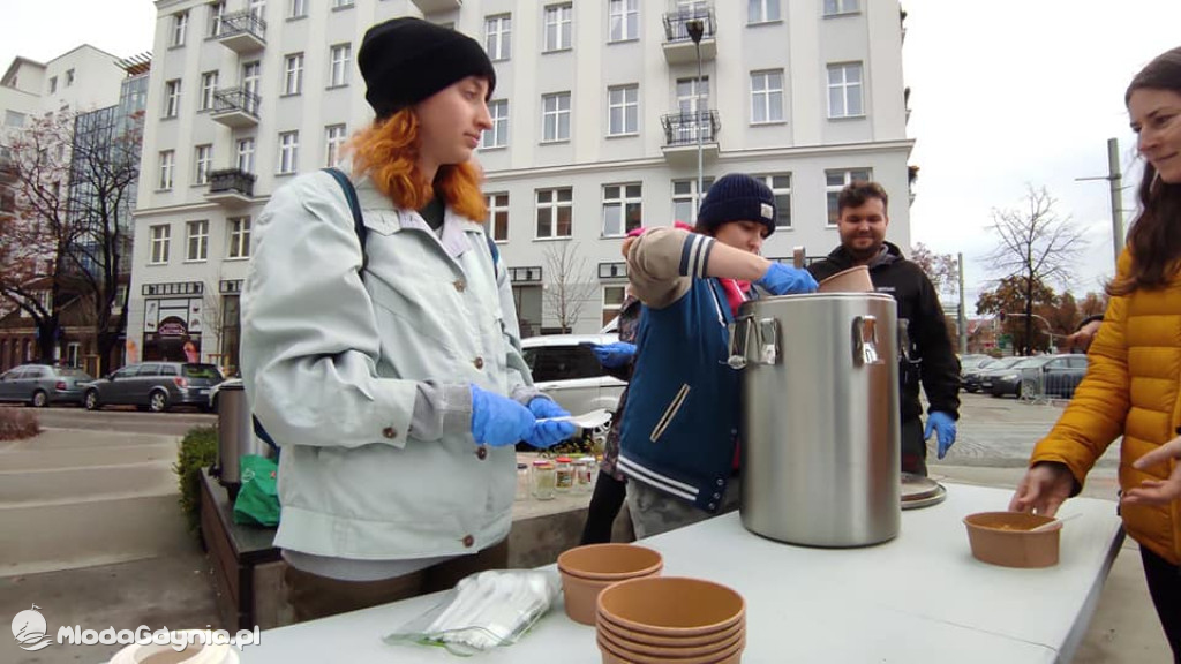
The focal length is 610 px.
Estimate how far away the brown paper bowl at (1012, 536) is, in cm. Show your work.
Edge pixels: (967, 536), (1060, 543)
Real span ≈ 16.1 cm
Apparent span = sqrt((1060 - 967)^2 + (543 - 536)^2) = 93 px
Distance from the camera = focal length * real span / apparent span = 610 * 16.1 / 93 = 105.6 cm
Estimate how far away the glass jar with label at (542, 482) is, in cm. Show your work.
Edge pixels: (544, 459), (544, 499)
Real span ≈ 22.5 cm
Apparent span = 499 - 459 = 40 px
Distance from the camera = focal length * real span / apparent span = 610 * 22.5 / 40 = 343.1 cm
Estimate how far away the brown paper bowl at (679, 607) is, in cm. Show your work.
Edge pixels: (597, 603), (745, 603)
Real span ≈ 17.3 cm
Apparent span = 745 - 597 = 148 px
Distance from the camera = focal length * real span / apparent span = 610 * 17.3 / 148 = 71.3 cm
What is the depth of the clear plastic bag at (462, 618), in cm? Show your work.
Edge pixels: (384, 638), (559, 591)
Real span ≈ 23.0 cm
Apparent span = sqrt((559 - 384)^2 + (638 - 591)^2) = 181 px
Distance from the camera = focal length * real span / apparent span = 610 * 23.0 / 181 = 77.5 cm
